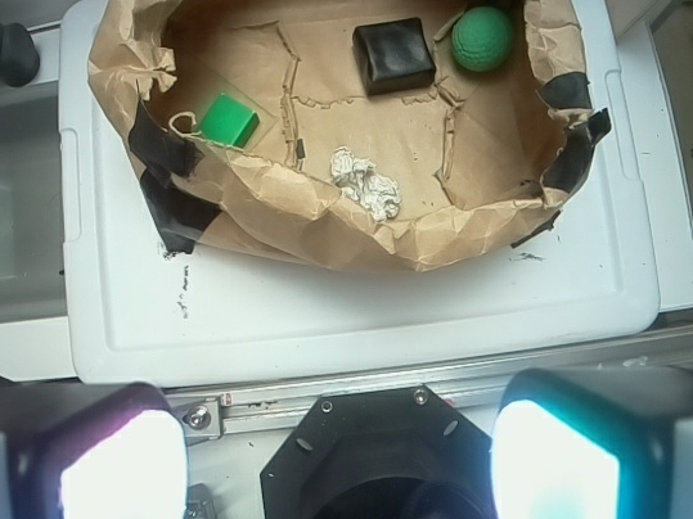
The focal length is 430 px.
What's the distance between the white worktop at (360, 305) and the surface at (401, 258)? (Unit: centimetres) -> 10.6 cm
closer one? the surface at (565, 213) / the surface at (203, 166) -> the surface at (203, 166)
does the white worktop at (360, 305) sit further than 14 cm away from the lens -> yep
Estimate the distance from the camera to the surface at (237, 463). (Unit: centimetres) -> 27.5 cm
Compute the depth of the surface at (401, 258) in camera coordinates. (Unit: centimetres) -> 18.7 cm
